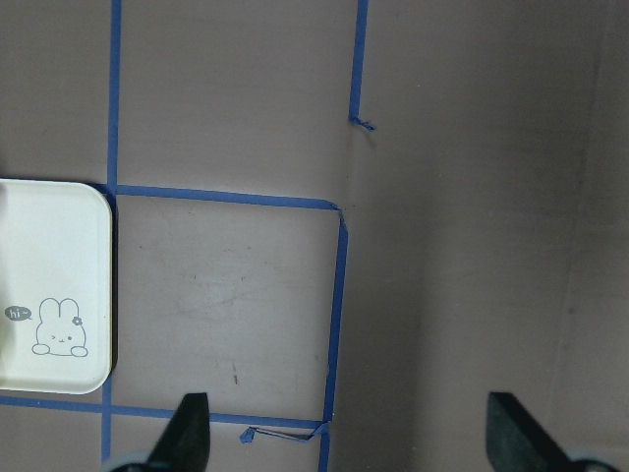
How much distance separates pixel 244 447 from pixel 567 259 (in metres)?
0.40

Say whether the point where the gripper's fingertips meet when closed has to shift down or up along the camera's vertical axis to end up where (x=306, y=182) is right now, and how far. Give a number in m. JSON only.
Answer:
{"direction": "up", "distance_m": 0.114}

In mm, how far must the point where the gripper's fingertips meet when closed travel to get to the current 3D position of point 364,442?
378

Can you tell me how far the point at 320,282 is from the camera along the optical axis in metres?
0.48

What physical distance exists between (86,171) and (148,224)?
0.08 m

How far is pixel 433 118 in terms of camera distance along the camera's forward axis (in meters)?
0.46

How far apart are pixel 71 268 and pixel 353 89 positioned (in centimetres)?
34.4

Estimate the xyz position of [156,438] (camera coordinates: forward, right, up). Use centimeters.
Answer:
(49.9, -17.6, -21.9)

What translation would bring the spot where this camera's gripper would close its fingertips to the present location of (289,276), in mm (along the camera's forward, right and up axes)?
(316, -41, 17)

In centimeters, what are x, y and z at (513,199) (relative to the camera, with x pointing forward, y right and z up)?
(46.5, 20.0, 4.0)

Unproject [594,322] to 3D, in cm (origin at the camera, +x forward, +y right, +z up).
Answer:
(48.0, 29.2, -8.9)

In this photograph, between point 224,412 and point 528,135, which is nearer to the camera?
point 528,135

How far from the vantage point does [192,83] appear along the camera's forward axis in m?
0.45

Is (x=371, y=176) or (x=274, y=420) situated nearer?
(x=371, y=176)

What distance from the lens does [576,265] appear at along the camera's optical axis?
472 mm

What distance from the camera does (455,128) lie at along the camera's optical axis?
0.46 metres

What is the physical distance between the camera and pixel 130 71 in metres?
0.45

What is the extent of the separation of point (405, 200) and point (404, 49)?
5.80 inches

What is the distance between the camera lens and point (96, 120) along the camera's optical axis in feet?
1.50

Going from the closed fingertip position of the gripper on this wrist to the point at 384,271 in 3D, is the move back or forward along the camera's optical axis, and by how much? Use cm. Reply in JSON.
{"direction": "forward", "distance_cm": 31.4}

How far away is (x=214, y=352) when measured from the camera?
48.7 cm

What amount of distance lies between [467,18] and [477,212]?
191 millimetres

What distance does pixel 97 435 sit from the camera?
49.9 centimetres

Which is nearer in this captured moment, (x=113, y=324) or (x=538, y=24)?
(x=538, y=24)

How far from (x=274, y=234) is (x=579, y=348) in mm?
345
